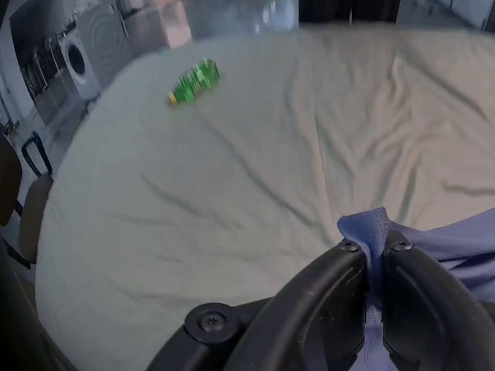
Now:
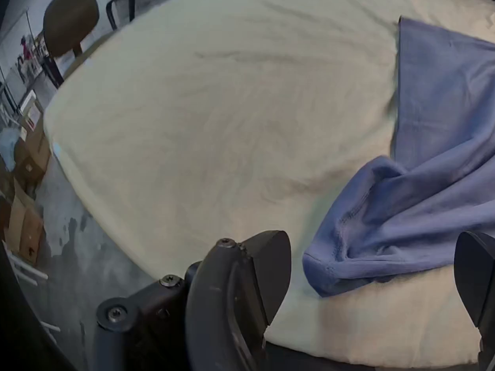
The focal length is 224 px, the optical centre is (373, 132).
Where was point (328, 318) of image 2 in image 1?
out of view
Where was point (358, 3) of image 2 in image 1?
[236, 141]
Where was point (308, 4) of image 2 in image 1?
[188, 163]
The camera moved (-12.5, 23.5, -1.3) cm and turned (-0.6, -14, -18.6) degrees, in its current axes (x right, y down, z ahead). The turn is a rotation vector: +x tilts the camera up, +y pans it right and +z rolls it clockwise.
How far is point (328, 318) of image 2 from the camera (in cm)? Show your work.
Same point in image 1: out of view, so can't triangulate
Estimated depth ≈ 11.5 cm
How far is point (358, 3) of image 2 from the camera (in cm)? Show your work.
Same point in image 1: (236, 141)
Lens distortion: too large to triangulate
Estimated depth ≈ 45.5 cm
